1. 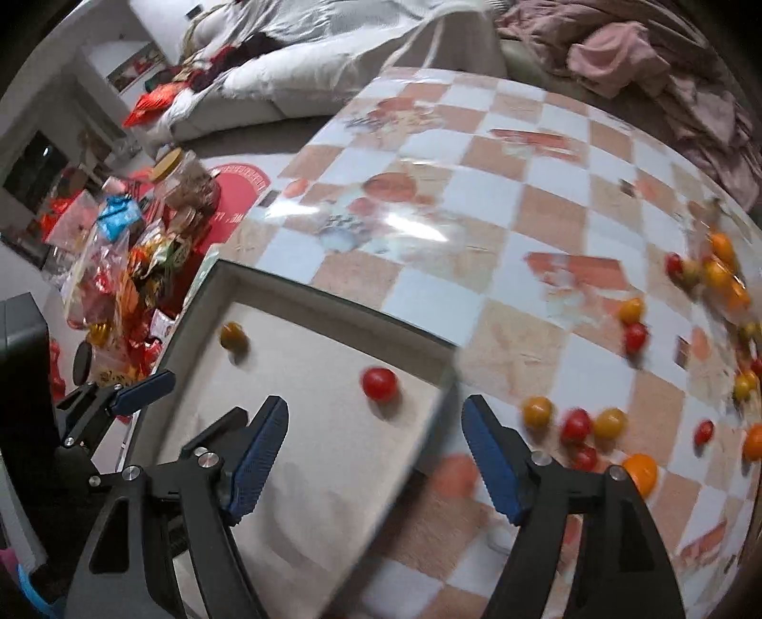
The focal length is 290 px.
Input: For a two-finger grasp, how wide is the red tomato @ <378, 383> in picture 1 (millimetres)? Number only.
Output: 22
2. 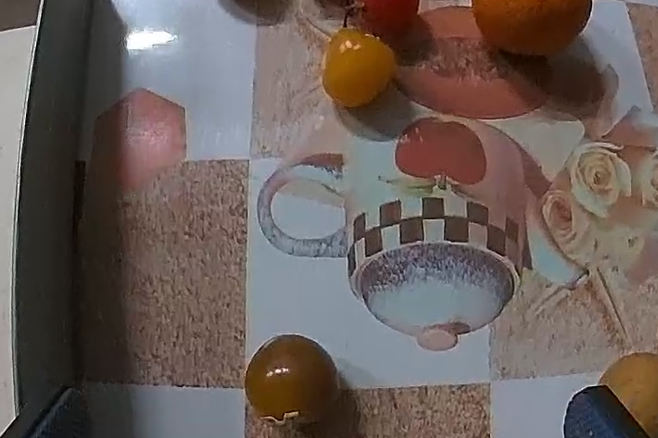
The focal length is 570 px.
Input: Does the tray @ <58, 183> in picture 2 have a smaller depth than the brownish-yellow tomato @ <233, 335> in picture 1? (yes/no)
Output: yes
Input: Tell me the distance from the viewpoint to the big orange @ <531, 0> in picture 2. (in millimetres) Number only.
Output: 144
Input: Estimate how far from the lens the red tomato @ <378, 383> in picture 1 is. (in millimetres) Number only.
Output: 172
